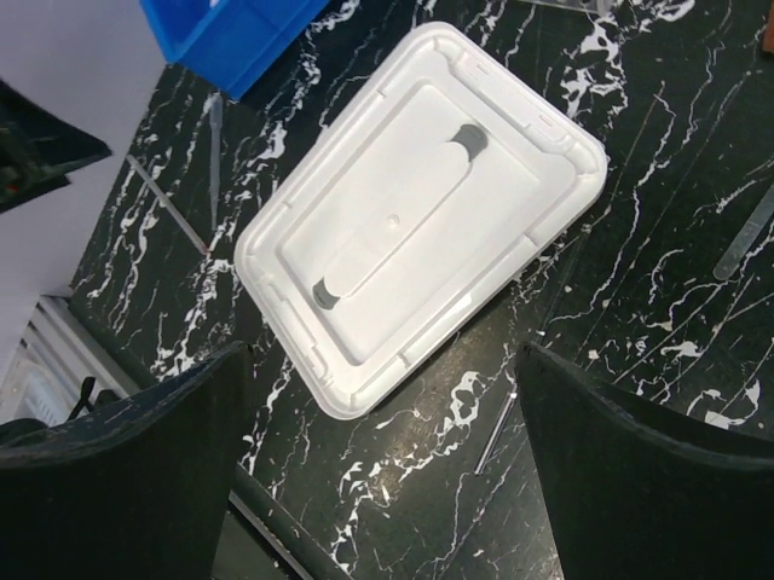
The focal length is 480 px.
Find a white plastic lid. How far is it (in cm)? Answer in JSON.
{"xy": [448, 174], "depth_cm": 38.6}
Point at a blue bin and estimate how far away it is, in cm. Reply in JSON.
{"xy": [230, 41], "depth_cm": 45.3}
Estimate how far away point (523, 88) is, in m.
0.35
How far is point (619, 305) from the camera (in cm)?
31.9
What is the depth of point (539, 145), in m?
0.35
